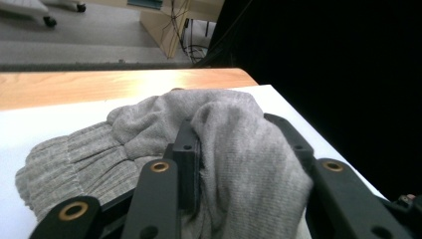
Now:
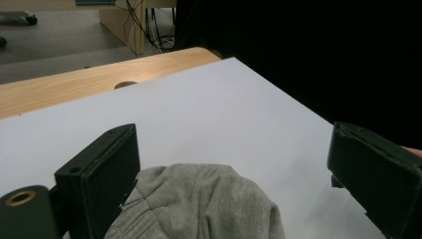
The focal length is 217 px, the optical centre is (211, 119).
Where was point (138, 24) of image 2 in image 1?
[176, 30]
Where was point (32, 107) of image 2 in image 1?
[107, 95]
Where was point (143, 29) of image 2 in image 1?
[179, 36]
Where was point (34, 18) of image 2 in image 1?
[83, 7]
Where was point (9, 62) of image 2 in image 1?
[55, 42]
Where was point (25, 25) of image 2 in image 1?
[74, 11]
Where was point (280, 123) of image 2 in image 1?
hidden
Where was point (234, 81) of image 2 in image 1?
[269, 106]
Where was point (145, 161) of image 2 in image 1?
hidden
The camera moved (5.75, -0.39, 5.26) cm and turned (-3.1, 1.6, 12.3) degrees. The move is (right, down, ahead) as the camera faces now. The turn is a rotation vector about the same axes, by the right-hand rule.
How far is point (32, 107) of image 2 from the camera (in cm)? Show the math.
Match in image 1: (107, 95)
Lens distortion: small
Without the rotation = (107, 95) rotated by (3.1, -1.6, -12.3) degrees = (95, 107)
Shift in x = 95 - 32 = 63 px
Pixels from centre = 95 - 211 = -116 px
Depth = (focal length * move right - pixels from centre * move ahead) / shift = (217 * 5.75 - (-116) * 5.26) / 63 = (1247.75 - (-610.16)) / 63 = 1857.91 / 63 = 29.5 cm
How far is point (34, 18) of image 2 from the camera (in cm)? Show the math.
Match in image 1: (83, 7)
Lens distortion: small
Without the rotation = (83, 7) rotated by (3.1, -1.6, -12.3) degrees = (48, 22)
Shift in x = 48 - 34 = 14 px
Pixels from centre = 48 - 211 = -163 px
Depth = (focal length * move right - pixels from centre * move ahead) / shift = (217 * 5.75 - (-163) * 5.26) / 14 = (1247.75 - (-857.38)) / 14 = 2105.13 / 14 = 150.4 cm
